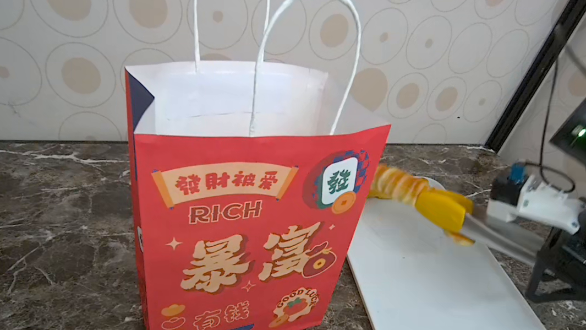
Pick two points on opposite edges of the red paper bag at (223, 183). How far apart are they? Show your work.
Physical size: about 20.8 cm
Edge pixels: (134, 209), (385, 138)
Size in the image = sqrt((385 - 134)^2 + (209 - 138)^2) = 261 px
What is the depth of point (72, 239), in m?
0.501
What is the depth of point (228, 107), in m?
0.380
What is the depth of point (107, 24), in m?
0.589
